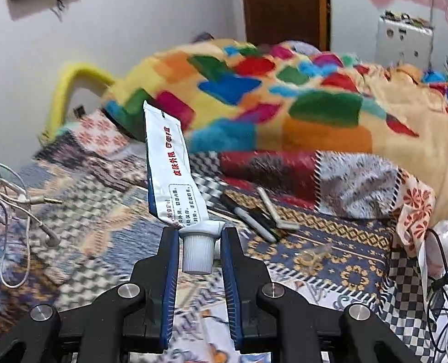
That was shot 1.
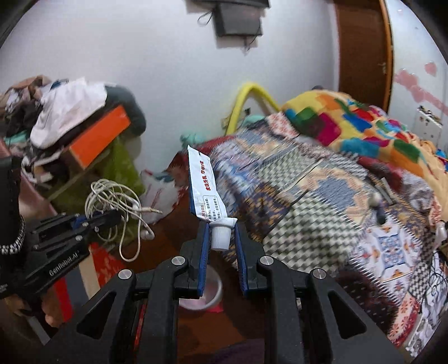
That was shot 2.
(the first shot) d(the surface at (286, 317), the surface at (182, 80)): 793 mm
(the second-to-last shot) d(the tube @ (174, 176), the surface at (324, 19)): 2123 mm
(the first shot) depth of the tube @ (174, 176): 136 mm
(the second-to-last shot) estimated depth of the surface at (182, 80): 778 mm
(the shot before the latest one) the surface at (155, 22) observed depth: 1669 mm
